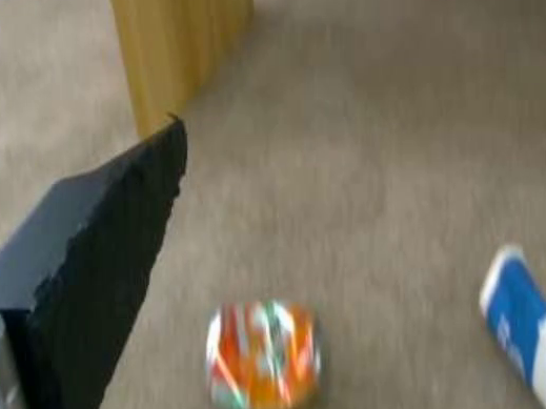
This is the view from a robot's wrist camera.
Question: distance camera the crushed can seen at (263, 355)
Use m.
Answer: 0.46 meters

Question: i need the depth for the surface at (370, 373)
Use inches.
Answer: 19 inches

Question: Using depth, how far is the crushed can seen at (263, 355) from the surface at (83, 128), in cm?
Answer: 48 centimeters

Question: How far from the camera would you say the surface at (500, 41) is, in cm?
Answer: 84 centimeters

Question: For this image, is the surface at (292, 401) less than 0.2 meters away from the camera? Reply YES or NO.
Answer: NO

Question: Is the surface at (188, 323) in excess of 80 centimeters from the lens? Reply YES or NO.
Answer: NO

